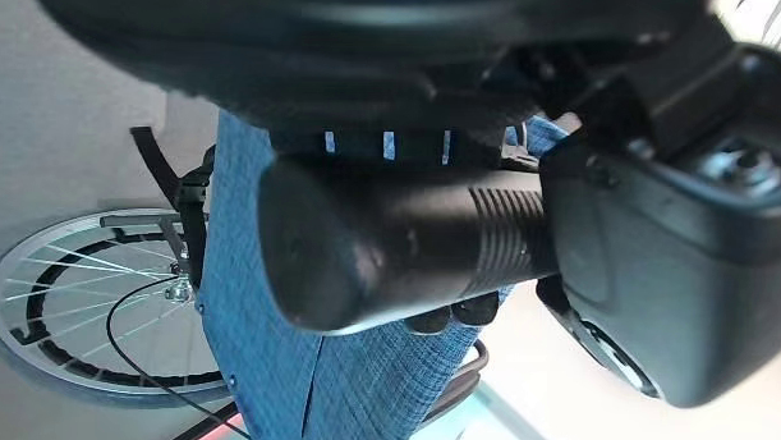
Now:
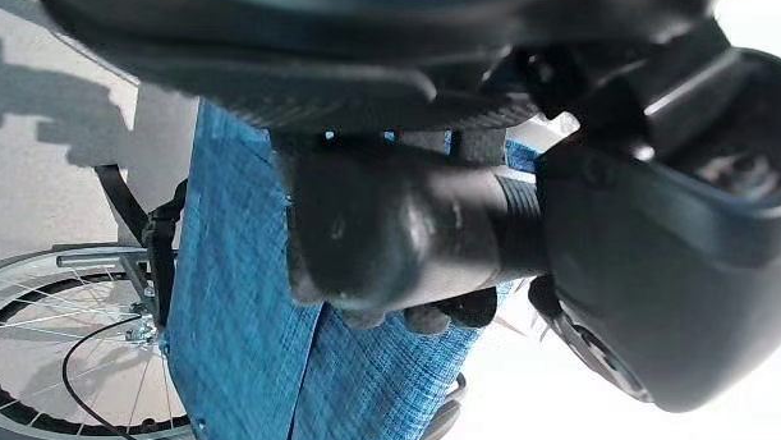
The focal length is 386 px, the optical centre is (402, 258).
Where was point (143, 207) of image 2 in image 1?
[176, 172]
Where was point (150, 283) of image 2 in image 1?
[185, 244]
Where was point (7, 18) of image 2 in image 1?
out of view
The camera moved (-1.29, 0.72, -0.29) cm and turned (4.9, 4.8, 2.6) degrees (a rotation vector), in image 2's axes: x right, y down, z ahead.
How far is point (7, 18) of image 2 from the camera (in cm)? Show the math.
In image 1: out of view, so can't triangulate
Depth ≈ 47.8 cm
